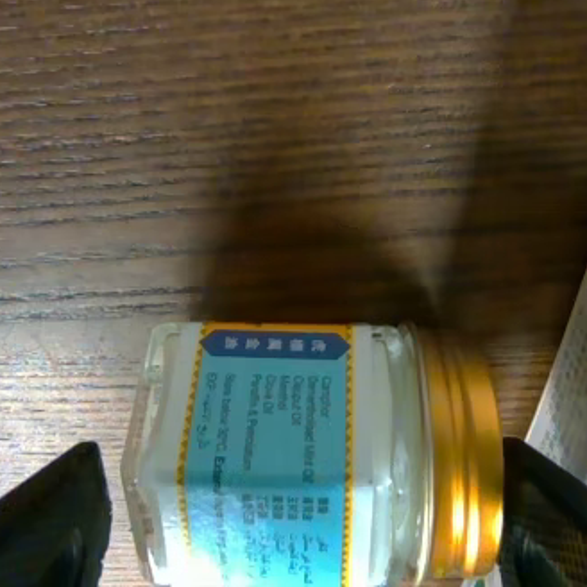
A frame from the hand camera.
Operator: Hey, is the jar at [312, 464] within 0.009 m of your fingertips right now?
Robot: no
